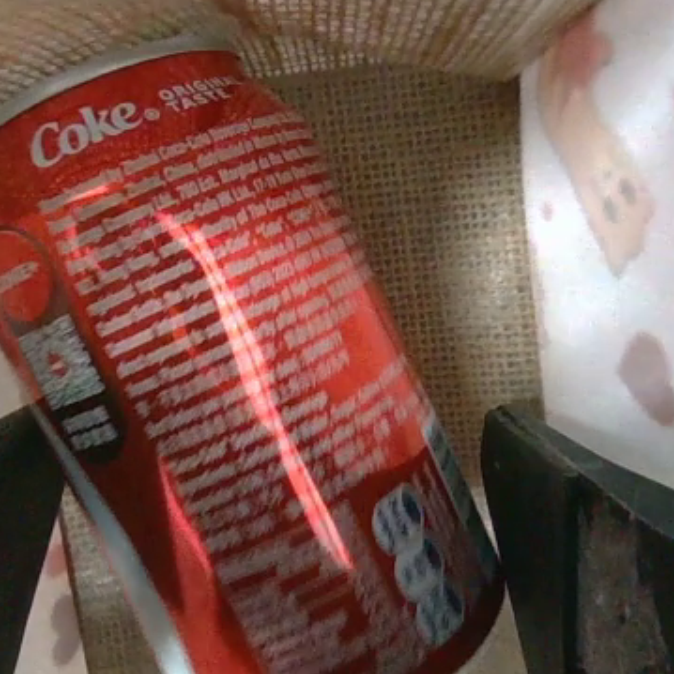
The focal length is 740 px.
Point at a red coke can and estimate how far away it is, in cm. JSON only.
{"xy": [233, 430], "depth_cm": 10.6}
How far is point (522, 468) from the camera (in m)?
0.12
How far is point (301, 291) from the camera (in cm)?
11.1
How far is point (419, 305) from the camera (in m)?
0.16
